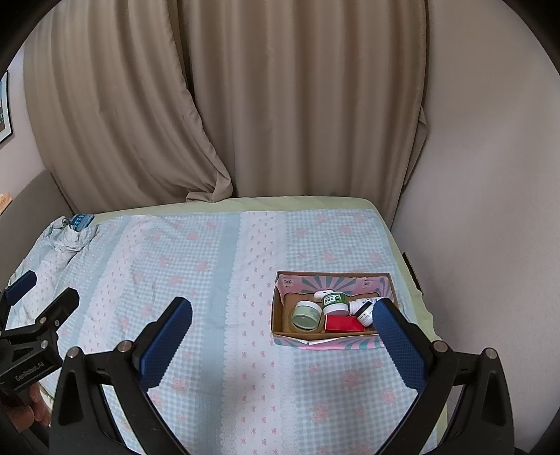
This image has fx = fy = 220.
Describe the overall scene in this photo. The photo looks across a bedroom with a wide bed under a pale blue and white cover, and long grey-beige curtains hang behind it. An open box holding several small items sits on the bed. Black gripper parts show along the lower edge and left side.
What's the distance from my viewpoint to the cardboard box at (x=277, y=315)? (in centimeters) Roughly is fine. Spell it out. Fifty centimetres
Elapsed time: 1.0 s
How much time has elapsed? The elapsed time is 1.0 s.
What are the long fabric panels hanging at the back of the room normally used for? Blocking light and giving privacy
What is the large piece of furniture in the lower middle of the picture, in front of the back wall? A bed
